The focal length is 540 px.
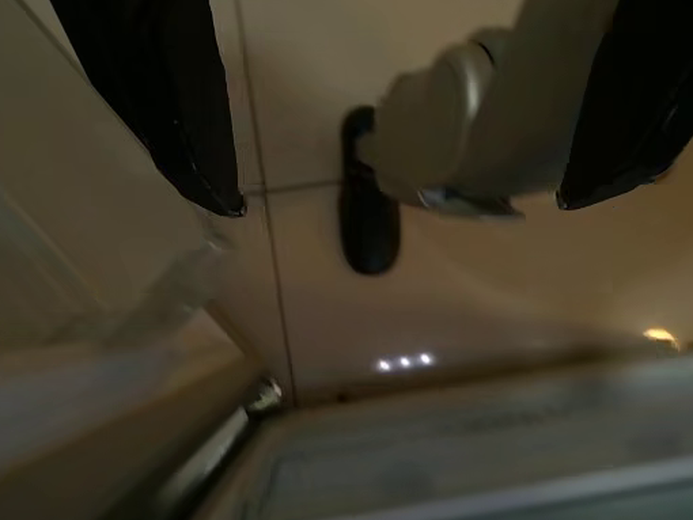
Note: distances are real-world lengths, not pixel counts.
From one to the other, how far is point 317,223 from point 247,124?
0.14m

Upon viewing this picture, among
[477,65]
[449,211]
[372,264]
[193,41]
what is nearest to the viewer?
[193,41]

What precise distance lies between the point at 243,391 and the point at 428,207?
220mm

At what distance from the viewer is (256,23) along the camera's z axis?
62.5 cm

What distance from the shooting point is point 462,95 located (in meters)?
0.27

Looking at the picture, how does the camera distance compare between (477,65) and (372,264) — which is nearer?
(477,65)

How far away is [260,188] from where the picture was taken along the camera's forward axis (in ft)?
2.02

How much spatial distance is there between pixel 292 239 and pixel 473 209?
0.33 m

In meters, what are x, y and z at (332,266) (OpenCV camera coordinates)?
(-0.016, 0.009, 0.615)

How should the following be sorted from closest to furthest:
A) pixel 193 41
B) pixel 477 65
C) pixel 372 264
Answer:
pixel 193 41 < pixel 477 65 < pixel 372 264

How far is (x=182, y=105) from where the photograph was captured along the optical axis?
0.08 meters

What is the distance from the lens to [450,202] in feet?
1.04

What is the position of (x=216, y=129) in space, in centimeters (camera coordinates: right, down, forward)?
(-2.3, -2.3, 9.6)

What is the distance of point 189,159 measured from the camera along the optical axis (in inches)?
3.46

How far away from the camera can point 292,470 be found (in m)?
0.44

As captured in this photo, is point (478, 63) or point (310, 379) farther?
point (310, 379)

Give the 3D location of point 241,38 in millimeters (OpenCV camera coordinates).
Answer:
(-120, -252, 624)

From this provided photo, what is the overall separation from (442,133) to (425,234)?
0.33 meters

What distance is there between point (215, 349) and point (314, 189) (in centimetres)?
22.7

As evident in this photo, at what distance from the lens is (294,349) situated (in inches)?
23.86

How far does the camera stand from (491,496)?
321 mm

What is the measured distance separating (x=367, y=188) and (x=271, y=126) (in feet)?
0.44
